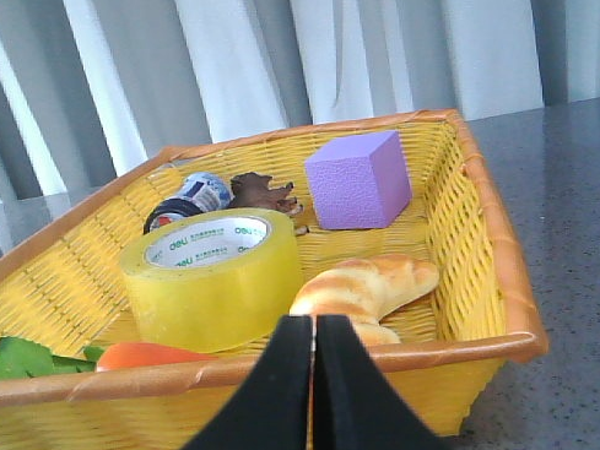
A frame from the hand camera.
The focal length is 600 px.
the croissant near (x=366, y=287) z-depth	0.318 metres.
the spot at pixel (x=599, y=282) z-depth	0.350 metres.
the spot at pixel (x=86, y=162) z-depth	0.841 metres.
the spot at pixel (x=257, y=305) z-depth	0.337 metres.
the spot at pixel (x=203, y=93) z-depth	0.780 metres.
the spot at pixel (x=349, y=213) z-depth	0.471 metres.
